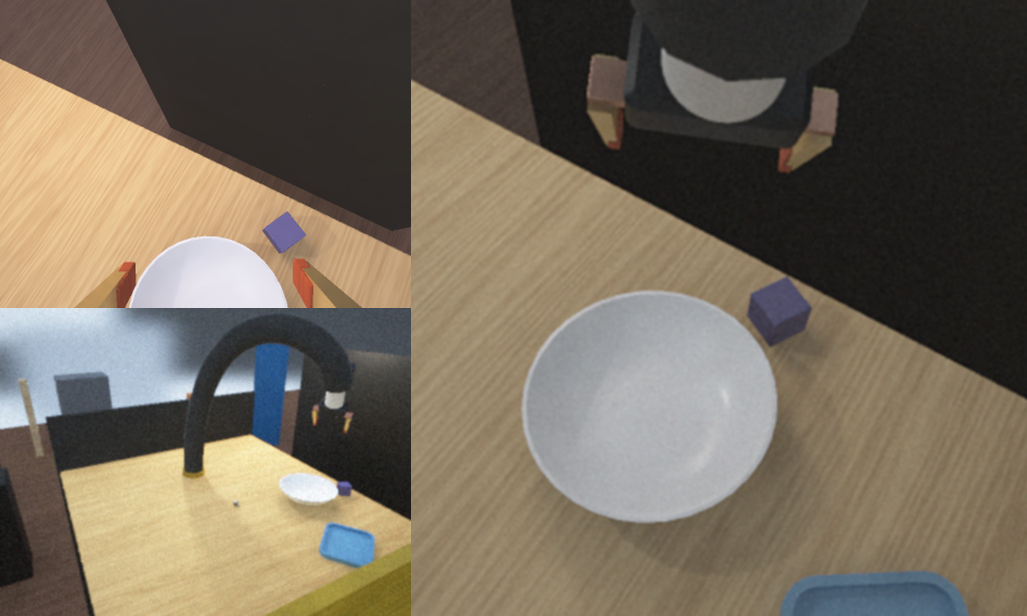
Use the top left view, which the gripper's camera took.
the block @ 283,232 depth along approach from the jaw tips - 19.6 cm
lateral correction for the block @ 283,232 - right
